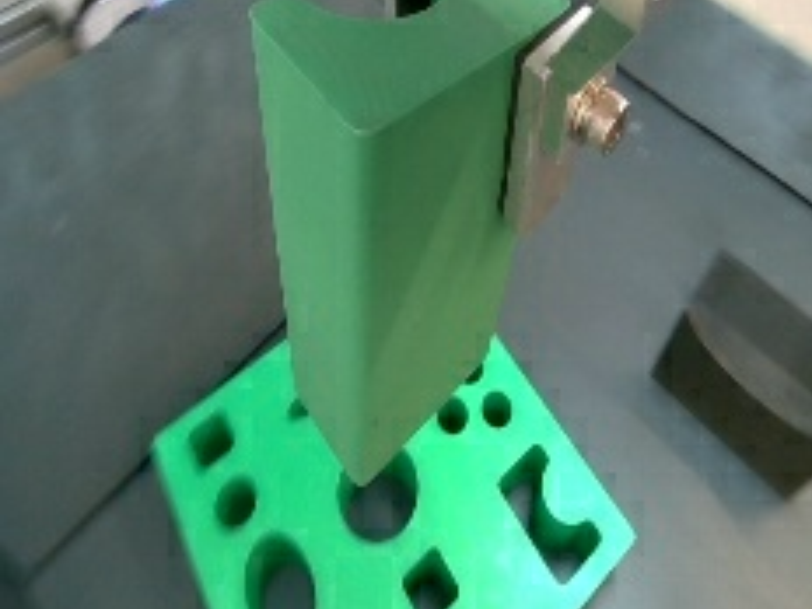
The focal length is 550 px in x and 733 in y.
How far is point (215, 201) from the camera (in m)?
0.446
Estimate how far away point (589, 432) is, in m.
0.433
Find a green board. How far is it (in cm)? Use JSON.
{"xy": [488, 537], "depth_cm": 34.5}
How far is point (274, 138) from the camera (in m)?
0.128
